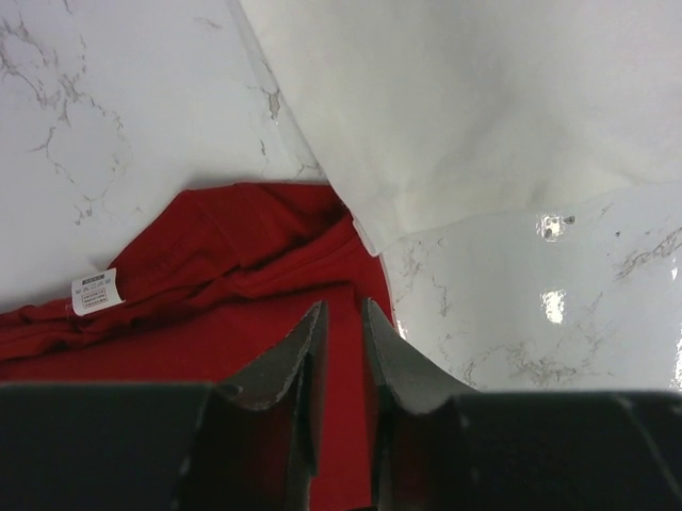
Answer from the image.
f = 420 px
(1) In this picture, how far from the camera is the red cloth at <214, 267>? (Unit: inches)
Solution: About 8.9 inches
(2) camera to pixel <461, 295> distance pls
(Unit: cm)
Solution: About 23.8 centimetres
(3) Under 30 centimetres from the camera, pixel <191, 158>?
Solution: Yes
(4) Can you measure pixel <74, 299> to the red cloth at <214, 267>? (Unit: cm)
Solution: About 7.6 centimetres
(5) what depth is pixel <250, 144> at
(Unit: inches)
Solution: About 7.8 inches
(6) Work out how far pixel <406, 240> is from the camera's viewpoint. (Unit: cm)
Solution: About 22.2 centimetres
